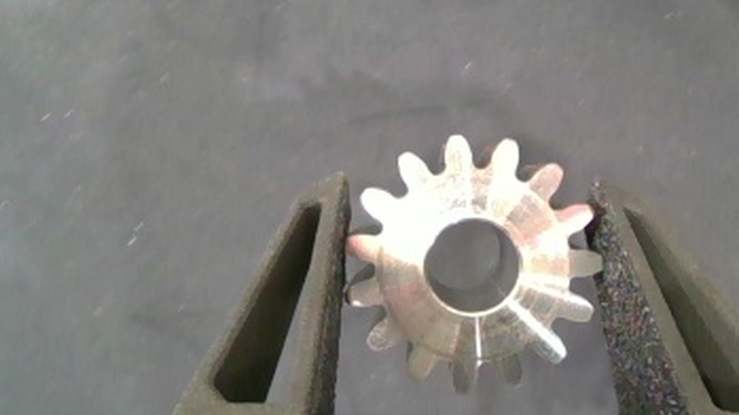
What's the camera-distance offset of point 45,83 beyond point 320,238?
106 mm.
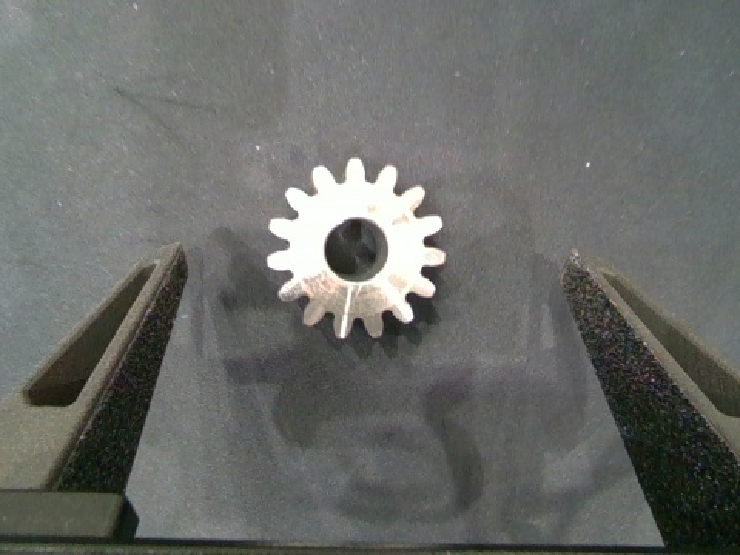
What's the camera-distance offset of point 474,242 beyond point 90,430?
76 mm.
